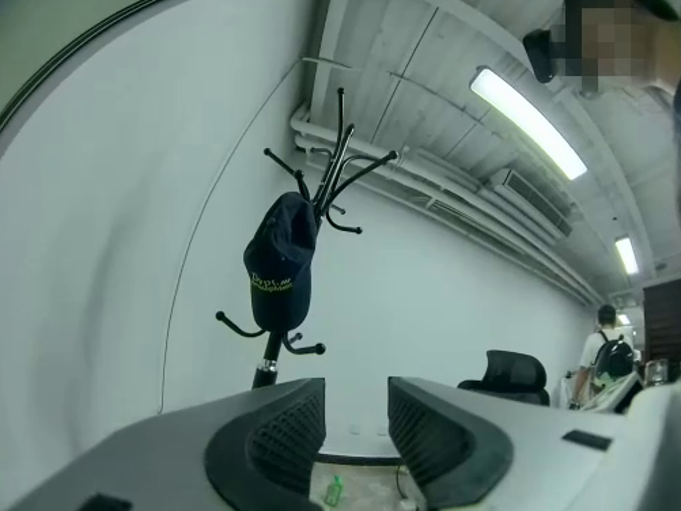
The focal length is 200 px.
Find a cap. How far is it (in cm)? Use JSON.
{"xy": [277, 256], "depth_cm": 34.7}
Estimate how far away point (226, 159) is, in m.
0.861
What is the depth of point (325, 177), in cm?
53.8
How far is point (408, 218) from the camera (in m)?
2.051
